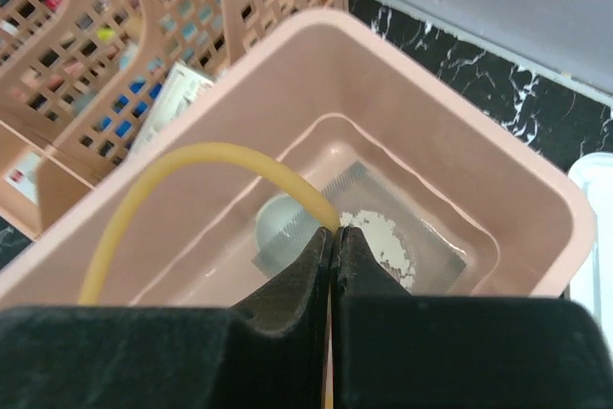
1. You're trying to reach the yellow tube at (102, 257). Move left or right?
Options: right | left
left
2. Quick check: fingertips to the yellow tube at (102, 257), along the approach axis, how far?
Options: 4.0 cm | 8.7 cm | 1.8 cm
4.0 cm
